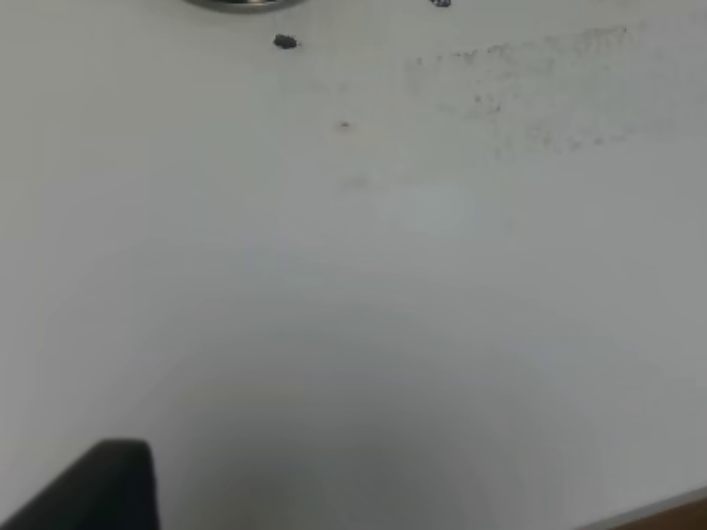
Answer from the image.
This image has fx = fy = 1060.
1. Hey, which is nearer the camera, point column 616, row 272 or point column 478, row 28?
point column 616, row 272
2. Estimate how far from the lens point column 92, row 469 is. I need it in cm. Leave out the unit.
11.3
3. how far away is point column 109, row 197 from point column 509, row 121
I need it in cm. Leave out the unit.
15.8
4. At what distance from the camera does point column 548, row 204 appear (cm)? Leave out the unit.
40.4
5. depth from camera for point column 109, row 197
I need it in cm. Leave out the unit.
40.6
